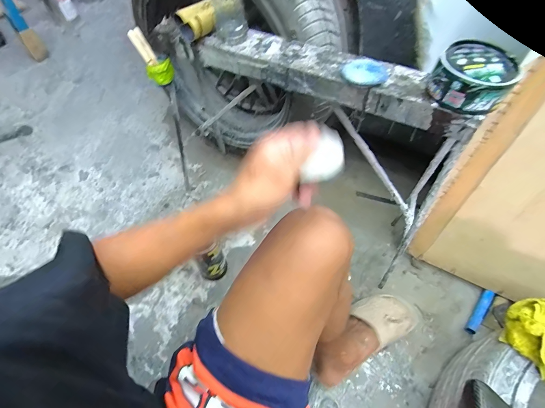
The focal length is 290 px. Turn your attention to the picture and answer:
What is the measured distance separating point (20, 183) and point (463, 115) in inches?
54.05

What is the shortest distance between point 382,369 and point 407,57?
77.3 cm

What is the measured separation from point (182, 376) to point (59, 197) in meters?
0.943

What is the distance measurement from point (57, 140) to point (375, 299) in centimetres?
133.1

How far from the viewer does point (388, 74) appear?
0.531 metres

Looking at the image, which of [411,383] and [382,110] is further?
[411,383]

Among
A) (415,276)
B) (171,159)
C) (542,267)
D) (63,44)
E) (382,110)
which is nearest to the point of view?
(382,110)

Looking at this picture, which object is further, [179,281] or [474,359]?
[179,281]

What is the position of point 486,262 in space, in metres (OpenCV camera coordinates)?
(0.562, 0.153, 0.761)

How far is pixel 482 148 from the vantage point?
0.588 m

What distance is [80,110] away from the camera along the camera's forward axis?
4.260 feet

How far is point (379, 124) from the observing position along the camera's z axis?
960 millimetres

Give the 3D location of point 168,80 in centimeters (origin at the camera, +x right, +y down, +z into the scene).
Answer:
(-25.8, -30.7, 71.7)

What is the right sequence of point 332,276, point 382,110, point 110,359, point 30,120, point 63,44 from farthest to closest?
point 63,44 > point 30,120 > point 382,110 > point 332,276 > point 110,359

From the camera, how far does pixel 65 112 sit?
1302 millimetres

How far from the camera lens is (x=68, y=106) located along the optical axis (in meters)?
1.332

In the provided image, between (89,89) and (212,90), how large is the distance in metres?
0.737

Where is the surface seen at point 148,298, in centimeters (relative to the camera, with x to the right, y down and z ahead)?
(-35.2, 26.8, 82.4)

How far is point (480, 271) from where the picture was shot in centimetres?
78.4

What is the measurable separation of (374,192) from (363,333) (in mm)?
515

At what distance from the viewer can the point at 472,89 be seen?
43.4 cm

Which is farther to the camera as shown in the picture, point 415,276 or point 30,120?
point 30,120

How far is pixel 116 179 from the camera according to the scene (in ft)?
3.527
